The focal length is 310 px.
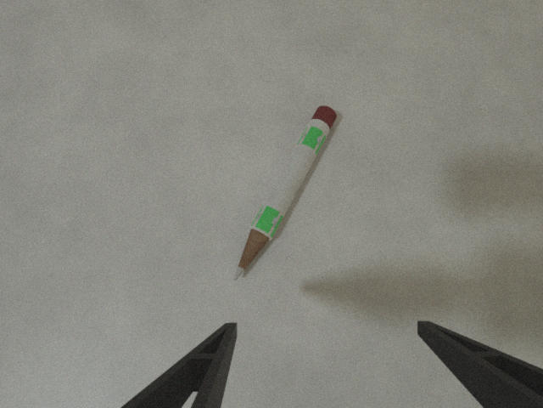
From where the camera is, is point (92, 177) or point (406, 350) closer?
point (406, 350)

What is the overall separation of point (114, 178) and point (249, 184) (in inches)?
3.39

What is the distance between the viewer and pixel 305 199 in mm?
194

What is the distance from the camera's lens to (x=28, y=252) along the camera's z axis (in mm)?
181

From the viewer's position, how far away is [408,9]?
0.245m

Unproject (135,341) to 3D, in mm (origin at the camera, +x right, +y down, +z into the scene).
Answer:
(-74, 74, 167)

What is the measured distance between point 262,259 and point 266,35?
0.556 feet

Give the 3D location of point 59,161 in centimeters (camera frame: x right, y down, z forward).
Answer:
(-13.7, -2.8, 20.0)

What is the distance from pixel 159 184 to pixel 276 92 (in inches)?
4.03

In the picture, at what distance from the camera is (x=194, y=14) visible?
0.241 metres

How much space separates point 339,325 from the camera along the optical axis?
0.171 m

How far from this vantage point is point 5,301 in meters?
0.173

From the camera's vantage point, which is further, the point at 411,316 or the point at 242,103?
the point at 242,103

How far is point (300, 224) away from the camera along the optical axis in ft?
0.620

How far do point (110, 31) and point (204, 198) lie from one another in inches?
6.11

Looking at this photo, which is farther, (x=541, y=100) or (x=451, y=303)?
(x=541, y=100)

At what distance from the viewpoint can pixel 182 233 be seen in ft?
0.611
